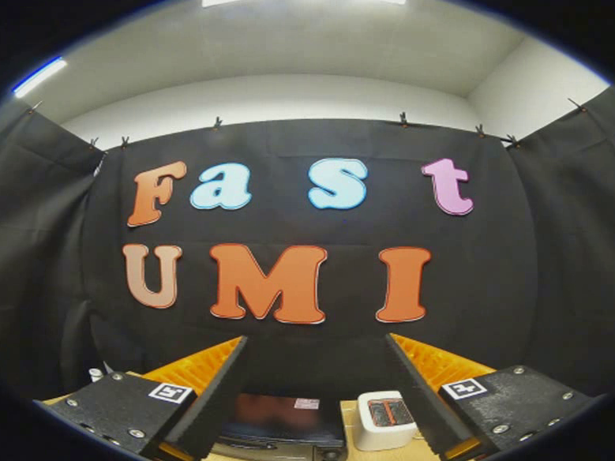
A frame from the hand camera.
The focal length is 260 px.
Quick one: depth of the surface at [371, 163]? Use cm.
94.3 centimeters
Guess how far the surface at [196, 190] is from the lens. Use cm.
95.0 centimeters
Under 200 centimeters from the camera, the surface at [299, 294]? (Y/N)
Y
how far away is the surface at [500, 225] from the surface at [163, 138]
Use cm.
159.7 centimeters
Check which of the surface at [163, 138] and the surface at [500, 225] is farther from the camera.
The surface at [163, 138]
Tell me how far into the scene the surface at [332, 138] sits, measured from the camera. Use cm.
99.4 centimeters
